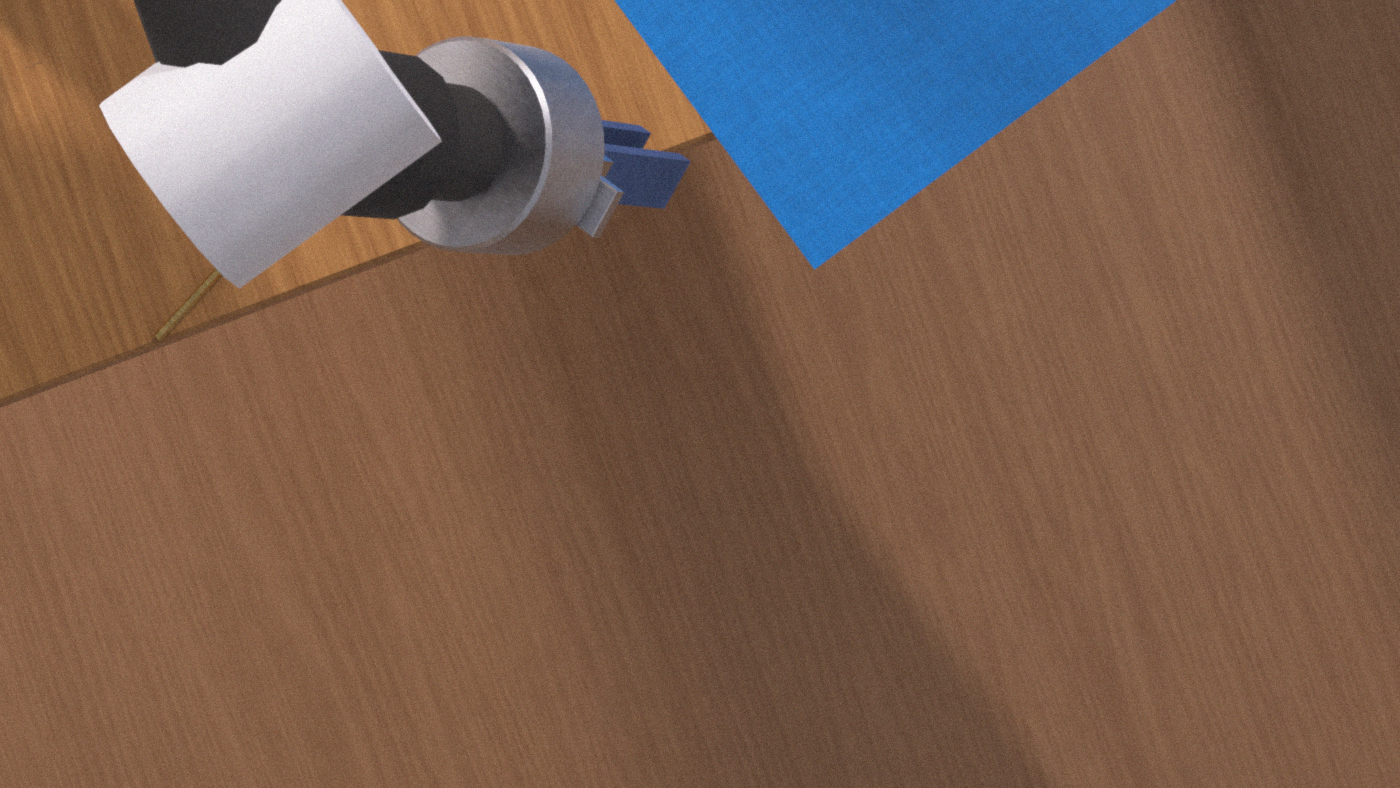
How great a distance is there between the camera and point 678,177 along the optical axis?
3.999 ft

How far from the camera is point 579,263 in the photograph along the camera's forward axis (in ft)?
6.834

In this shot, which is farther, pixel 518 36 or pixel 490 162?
pixel 518 36

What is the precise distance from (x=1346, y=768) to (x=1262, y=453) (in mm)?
233

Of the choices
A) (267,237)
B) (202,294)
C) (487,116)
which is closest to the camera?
(267,237)

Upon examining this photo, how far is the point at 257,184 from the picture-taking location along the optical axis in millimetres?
969

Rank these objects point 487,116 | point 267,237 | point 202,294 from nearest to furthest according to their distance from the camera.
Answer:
point 267,237 → point 487,116 → point 202,294

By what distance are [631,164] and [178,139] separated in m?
0.262

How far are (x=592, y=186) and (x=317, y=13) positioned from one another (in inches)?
6.99

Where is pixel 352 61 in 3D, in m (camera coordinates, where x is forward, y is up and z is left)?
(0.963, 0.110, 0.115)

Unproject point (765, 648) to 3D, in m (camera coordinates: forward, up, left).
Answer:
(2.084, -0.182, -0.047)

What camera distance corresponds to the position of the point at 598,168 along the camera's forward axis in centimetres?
111.4

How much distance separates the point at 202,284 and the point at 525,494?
2.484 ft

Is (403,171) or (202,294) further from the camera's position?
(202,294)

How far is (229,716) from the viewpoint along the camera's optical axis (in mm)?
2085

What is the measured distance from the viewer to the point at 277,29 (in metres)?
0.968

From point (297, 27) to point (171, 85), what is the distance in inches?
1.85

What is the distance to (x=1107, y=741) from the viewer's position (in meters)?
2.085

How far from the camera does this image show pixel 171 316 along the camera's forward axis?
1.345 meters

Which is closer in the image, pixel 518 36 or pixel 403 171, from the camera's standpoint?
pixel 403 171

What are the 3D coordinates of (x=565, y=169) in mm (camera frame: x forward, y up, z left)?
(1094, 84, 51)

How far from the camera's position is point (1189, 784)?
2.085m

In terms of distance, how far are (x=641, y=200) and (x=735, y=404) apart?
2.898 feet
